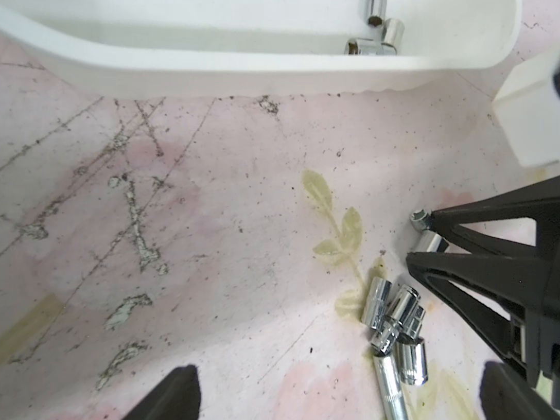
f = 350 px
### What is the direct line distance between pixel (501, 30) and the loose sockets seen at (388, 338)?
About 179 mm

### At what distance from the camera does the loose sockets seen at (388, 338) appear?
About 197 mm

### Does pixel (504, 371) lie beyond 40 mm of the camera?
Yes

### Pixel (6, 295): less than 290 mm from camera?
Yes

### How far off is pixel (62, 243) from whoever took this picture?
About 158 mm

